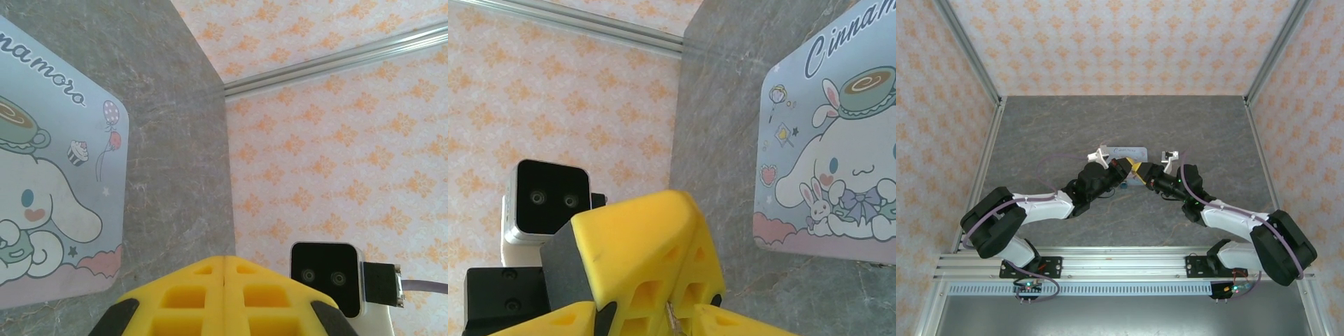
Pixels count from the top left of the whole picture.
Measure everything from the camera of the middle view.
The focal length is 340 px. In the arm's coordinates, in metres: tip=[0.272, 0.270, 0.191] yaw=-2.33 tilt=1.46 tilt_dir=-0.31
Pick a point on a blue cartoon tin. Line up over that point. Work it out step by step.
Blue cartoon tin: pixel (848, 162)
Spot straight below the gripper: (647, 319)
Offset right in the image ~ 0.003 m
Offset up in the image ~ 0.081 m
Image right, in the arm's axes = (cos(yaw), sin(yaw)) = (cos(-2.33), sin(-2.33)) = (-0.688, -0.725)
Image up, in the arm's axes = (-sin(yaw), cos(yaw)) = (0.725, -0.688)
Move = offset right * image right + offset up * image up = 0.003 * (-0.688, -0.725) + 0.081 * (0.725, -0.688) = (0.057, -0.058) m
Goal = tip + move = (0.272, 0.270) + (0.057, -0.058) = (0.329, 0.212) m
Distance to move = sqrt(0.057**2 + (-0.058)**2) = 0.081 m
Lined up already (within 0.02 m)? 0.081 >= 0.02, so no
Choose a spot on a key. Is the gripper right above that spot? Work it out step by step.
Key: pixel (672, 325)
Spot straight below the gripper: (647, 319)
Offset right in the image ~ -0.013 m (measured parallel to the ground, though from here the point appears right of the landing spot)
Offset up in the image ~ 0.003 m
Image right, in the arm's axes = (cos(yaw), sin(yaw)) = (cos(-2.33), sin(-2.33)) = (-0.688, -0.725)
Image up, in the arm's axes = (-sin(yaw), cos(yaw)) = (0.725, -0.688)
Move = offset right * image right + offset up * image up = -0.013 * (-0.688, -0.725) + 0.003 * (0.725, -0.688) = (0.011, 0.007) m
Goal = tip + move = (0.272, 0.270) + (0.011, 0.007) = (0.283, 0.277) m
Distance to move = sqrt(0.011**2 + 0.007**2) = 0.013 m
Lined up (within 0.02 m)? 0.013 < 0.02, so yes
